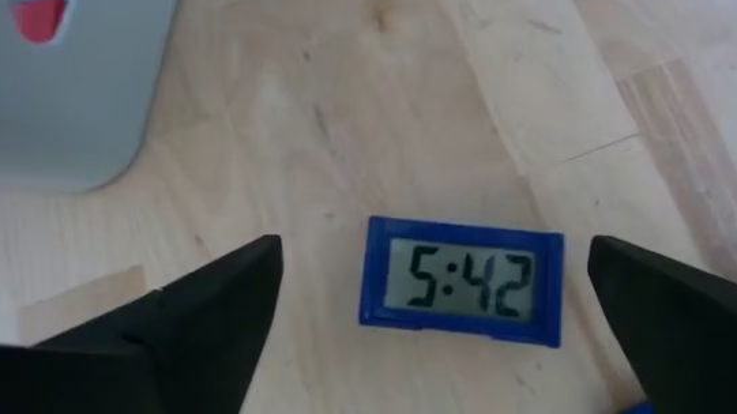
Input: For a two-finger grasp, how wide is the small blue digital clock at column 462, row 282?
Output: 3.3 cm.
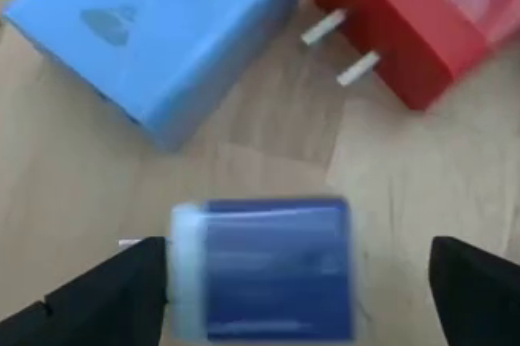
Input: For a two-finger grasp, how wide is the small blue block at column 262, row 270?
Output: 3.4 cm.
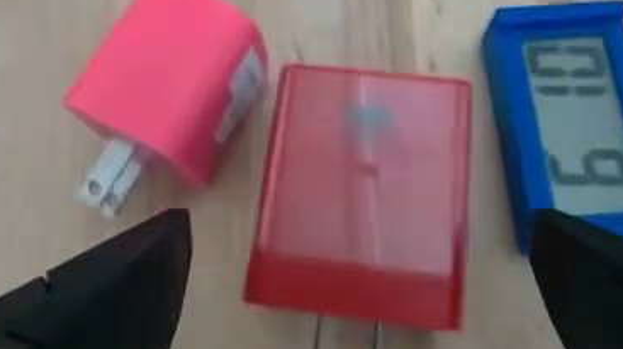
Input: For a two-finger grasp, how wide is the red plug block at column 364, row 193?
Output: 4.3 cm.
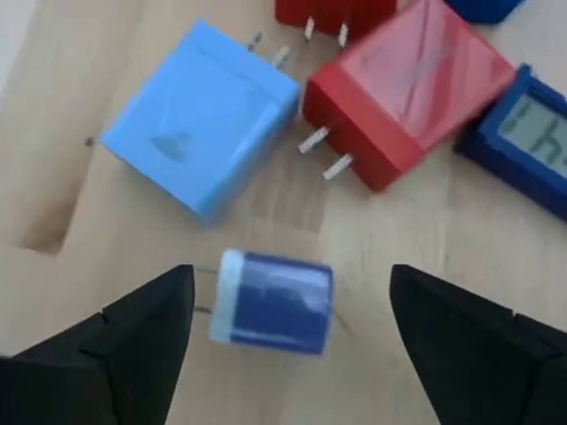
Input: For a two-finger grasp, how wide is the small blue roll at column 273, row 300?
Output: 3.3 cm.
